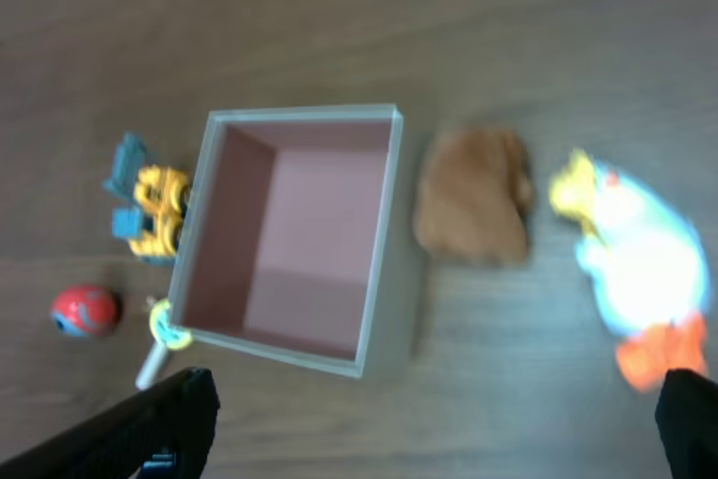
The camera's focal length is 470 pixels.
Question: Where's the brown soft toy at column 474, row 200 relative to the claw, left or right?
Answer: right

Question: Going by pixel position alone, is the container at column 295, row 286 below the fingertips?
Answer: No.

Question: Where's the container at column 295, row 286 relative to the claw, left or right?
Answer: left

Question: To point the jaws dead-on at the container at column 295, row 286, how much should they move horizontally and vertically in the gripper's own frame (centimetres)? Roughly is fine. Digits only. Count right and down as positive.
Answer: (-13, 17)

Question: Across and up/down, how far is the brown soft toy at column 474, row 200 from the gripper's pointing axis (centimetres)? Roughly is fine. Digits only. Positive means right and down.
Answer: (3, 5)

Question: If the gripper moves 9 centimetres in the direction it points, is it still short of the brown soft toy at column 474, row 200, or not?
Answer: Yes.

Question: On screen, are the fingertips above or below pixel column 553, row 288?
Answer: Below.

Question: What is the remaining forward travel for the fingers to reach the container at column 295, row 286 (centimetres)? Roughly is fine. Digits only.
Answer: 32

